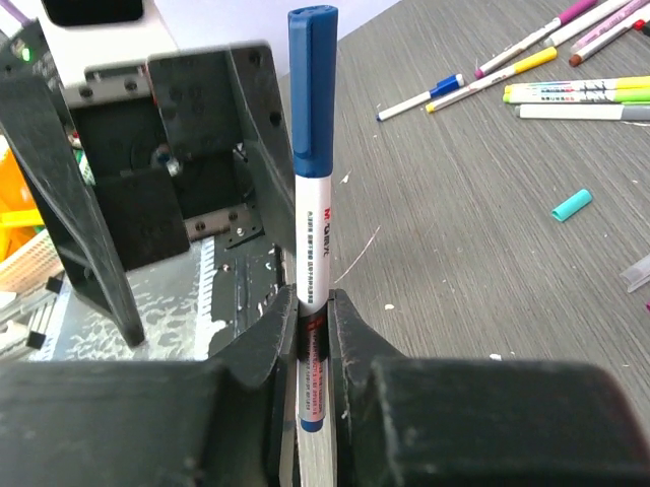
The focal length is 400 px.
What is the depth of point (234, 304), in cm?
49.6
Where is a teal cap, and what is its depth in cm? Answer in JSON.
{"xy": [581, 198], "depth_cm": 33.0}
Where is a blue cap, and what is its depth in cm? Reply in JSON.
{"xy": [312, 24], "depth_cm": 8.8}
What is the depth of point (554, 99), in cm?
39.4
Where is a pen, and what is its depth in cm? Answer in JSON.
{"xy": [549, 53], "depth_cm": 41.9}
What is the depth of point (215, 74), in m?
0.201
